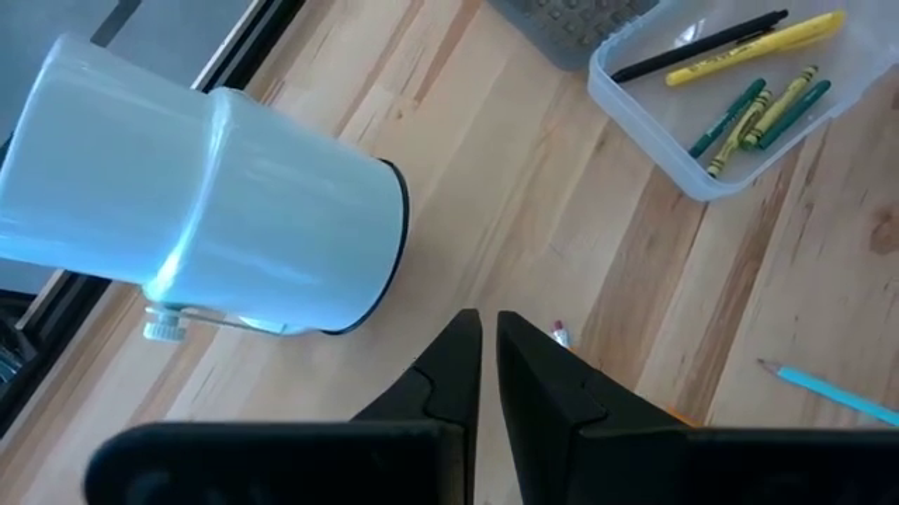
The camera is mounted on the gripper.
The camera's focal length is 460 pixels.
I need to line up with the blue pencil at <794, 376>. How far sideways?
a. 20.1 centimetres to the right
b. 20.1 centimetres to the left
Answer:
a.
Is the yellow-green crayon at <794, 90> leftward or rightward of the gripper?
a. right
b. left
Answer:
a.
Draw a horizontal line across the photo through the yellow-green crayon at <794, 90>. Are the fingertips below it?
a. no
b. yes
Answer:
b.
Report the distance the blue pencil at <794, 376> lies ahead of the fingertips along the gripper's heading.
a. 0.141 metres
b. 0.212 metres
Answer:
a.
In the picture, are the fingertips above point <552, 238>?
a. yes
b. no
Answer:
b.
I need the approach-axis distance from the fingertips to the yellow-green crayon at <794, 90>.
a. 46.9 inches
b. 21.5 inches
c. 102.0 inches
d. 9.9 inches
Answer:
d.
